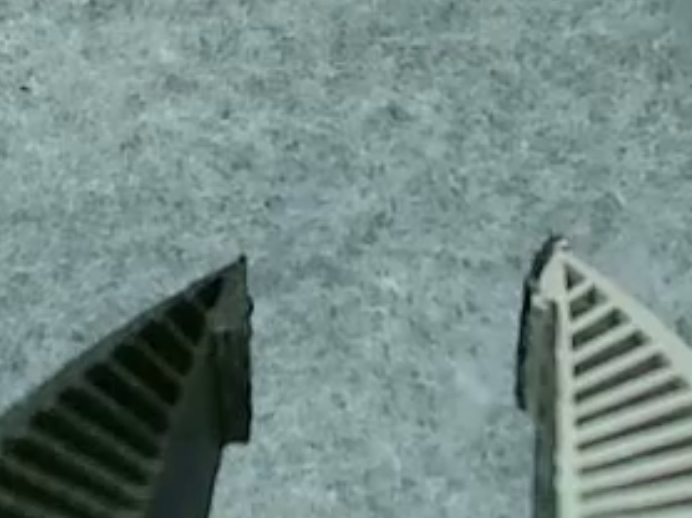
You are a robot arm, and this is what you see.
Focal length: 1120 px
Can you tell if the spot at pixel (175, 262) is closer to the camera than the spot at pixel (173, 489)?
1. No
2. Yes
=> 1
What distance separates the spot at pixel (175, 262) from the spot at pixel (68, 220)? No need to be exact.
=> 0.02 m.
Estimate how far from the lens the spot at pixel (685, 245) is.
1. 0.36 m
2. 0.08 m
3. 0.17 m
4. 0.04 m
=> 3
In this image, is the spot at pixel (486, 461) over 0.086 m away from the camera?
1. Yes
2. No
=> 1
